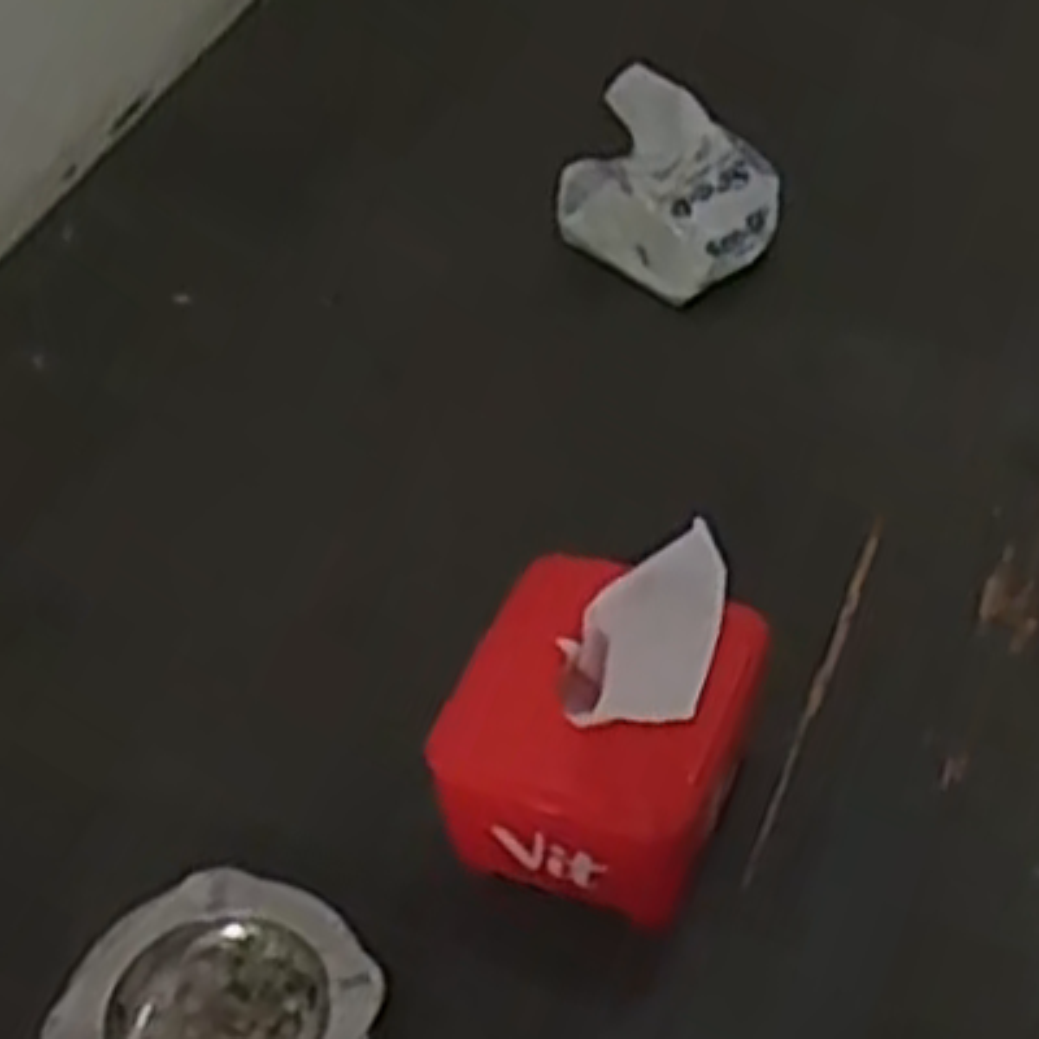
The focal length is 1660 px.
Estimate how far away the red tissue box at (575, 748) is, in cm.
72.2
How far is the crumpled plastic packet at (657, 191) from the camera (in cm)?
101.1
